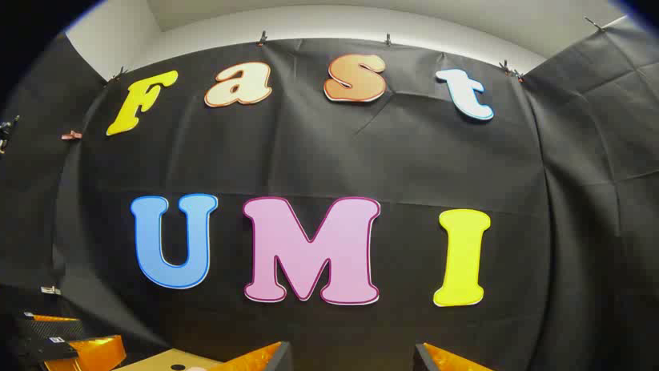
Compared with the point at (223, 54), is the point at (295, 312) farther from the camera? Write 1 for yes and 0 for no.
0

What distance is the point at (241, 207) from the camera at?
68.2cm

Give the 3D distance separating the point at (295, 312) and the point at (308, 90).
77.8cm

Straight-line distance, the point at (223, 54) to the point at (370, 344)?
128.9cm

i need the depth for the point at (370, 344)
57.3cm

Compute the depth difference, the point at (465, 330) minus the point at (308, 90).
-26.6cm

